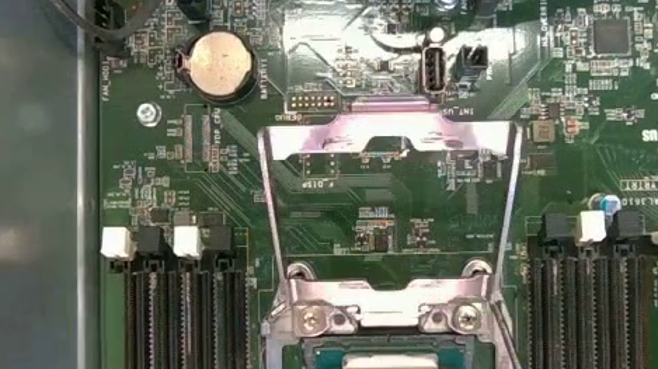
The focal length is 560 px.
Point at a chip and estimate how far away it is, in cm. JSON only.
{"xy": [611, 30], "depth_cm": 17.5}
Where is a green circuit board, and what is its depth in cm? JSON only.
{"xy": [644, 91], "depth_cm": 17.4}
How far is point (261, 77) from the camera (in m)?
0.175
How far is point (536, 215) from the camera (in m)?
0.173
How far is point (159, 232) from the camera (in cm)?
15.7
